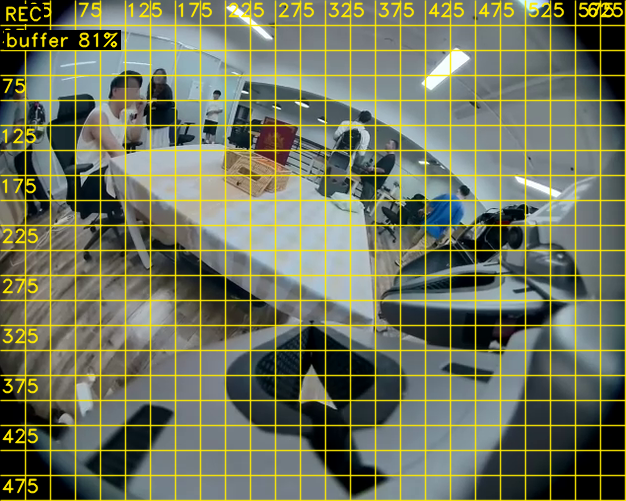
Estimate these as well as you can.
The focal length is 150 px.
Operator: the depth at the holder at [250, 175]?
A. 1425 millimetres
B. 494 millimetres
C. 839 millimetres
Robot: B
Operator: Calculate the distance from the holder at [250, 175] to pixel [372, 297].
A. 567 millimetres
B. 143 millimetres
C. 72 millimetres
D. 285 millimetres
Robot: A
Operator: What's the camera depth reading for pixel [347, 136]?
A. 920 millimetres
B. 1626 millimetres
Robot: B
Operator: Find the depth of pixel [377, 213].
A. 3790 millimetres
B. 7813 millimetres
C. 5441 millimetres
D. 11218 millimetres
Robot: A
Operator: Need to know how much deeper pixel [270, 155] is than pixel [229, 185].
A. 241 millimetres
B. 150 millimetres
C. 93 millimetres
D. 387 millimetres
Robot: A
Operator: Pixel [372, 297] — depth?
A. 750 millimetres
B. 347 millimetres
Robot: B
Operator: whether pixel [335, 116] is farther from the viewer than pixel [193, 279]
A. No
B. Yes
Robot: B
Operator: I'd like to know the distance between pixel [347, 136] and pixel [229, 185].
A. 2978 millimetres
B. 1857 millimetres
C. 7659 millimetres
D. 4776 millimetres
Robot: B
